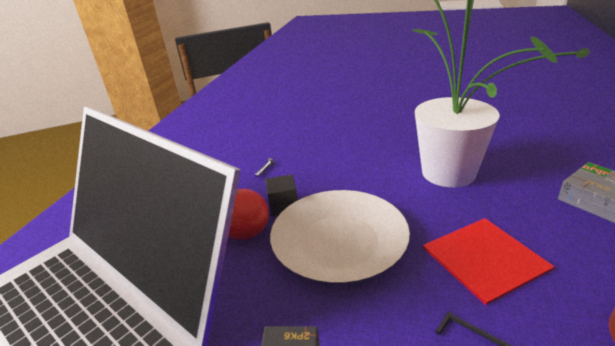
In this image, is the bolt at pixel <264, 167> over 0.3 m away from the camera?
Yes

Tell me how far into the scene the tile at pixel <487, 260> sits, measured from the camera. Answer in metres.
0.496

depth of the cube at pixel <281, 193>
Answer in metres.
0.596

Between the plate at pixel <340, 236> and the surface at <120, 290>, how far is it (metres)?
0.292

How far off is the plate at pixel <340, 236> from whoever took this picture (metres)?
0.558

